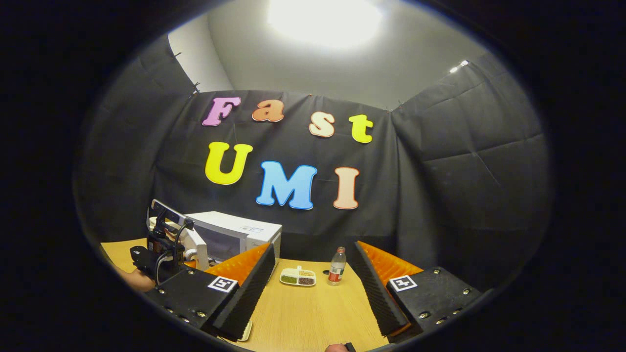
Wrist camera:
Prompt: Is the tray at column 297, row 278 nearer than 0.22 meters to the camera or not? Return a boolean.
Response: false

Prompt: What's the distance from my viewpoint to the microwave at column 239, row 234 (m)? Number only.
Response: 0.482

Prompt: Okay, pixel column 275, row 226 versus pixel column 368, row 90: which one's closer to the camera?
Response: pixel column 275, row 226

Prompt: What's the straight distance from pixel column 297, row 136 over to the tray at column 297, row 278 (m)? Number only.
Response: 0.949

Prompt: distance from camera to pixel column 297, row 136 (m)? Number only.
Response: 1.023

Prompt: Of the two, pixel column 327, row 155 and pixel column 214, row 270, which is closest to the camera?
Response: pixel column 214, row 270

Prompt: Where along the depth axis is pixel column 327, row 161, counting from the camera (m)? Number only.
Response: 1.009

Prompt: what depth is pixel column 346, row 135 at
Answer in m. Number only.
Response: 1.068

